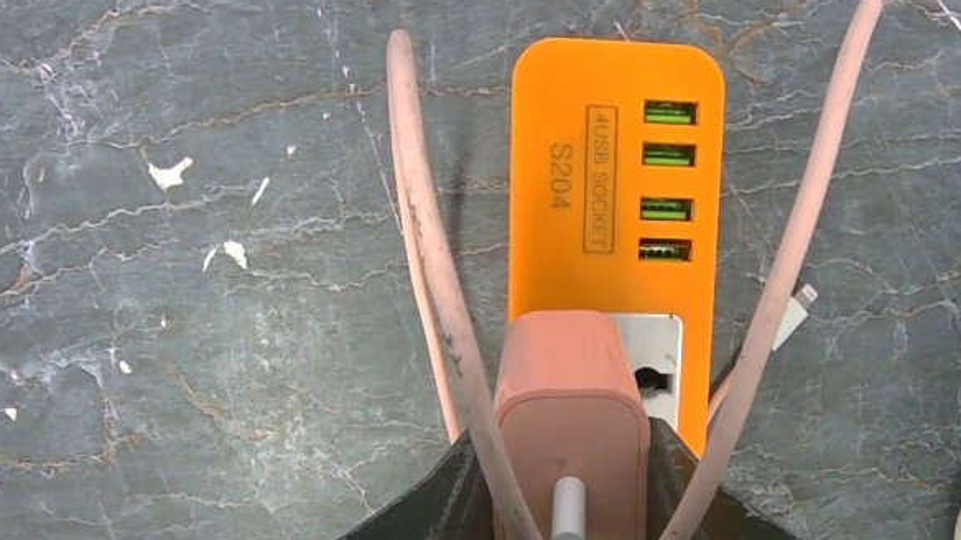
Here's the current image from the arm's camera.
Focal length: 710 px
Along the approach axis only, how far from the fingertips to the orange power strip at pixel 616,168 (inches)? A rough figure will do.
2 inches
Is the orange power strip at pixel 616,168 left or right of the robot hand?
right
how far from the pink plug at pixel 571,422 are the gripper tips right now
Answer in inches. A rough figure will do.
1 inch
